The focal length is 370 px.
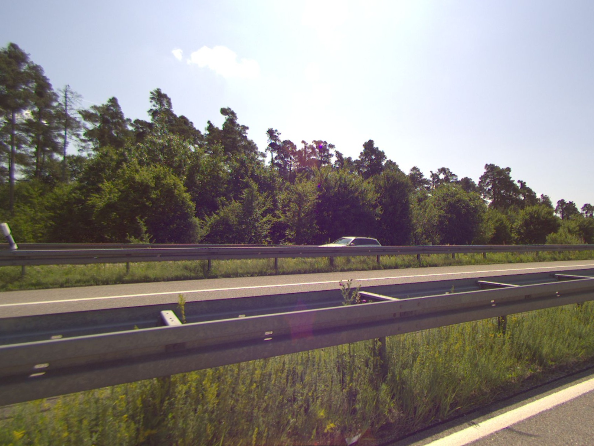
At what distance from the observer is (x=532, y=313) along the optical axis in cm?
482

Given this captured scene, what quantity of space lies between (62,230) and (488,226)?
1860 inches

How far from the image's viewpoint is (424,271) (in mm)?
10889

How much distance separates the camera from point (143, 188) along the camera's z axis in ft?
73.9

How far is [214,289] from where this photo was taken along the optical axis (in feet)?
24.7

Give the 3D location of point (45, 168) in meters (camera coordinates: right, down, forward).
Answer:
(-42.47, -8.85, 64.44)

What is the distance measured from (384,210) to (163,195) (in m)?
19.6

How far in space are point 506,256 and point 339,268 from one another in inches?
345

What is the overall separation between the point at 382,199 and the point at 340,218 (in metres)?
5.06

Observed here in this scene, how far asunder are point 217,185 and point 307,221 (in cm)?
972

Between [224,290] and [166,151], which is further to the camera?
[166,151]

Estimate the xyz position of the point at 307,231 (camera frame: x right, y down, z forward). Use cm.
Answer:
(86, 64, 2964)

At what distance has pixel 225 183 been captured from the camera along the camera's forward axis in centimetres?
3447

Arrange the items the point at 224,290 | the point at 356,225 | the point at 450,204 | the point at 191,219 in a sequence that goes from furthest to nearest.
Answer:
the point at 450,204, the point at 356,225, the point at 191,219, the point at 224,290

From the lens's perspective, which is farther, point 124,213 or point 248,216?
point 248,216

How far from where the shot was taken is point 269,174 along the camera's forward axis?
1528 inches

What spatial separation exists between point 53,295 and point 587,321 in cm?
863

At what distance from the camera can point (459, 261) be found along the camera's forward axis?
45.3 ft

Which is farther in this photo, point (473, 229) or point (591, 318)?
point (473, 229)

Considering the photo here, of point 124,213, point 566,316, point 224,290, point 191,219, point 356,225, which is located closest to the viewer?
point 566,316

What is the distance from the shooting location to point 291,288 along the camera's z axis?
7.88m

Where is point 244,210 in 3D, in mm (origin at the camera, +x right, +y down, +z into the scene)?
(-4261, -946, 30109)

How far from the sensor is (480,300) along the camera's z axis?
150 inches
